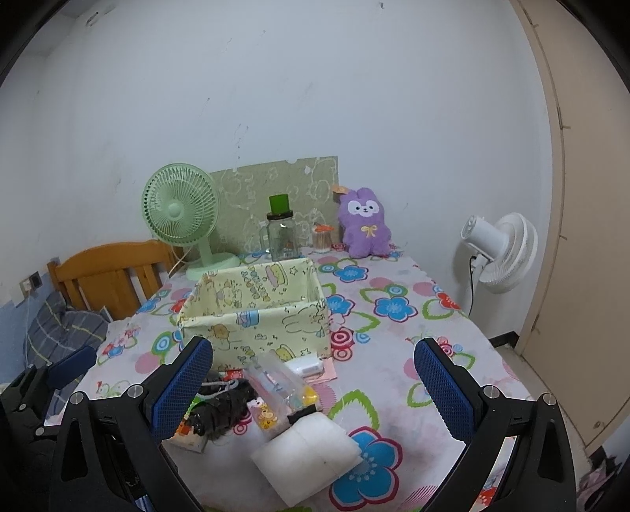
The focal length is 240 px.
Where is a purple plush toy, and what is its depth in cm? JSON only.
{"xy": [362, 214], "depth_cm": 64.4}
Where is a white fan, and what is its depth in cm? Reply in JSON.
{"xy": [506, 247], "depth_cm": 58.7}
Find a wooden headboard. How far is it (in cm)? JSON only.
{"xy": [110, 267], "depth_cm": 73.5}
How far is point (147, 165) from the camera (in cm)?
63.6
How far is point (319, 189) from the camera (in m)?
0.72
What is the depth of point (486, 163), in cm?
68.1
